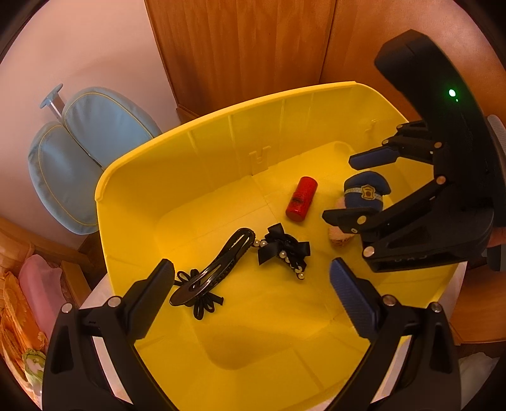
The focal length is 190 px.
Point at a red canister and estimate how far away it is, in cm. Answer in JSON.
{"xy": [301, 200], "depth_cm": 21.7}
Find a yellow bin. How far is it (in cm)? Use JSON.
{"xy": [281, 344], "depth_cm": 17.8}
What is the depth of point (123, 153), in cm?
47.9
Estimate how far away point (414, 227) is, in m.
0.077
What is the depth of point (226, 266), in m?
0.191
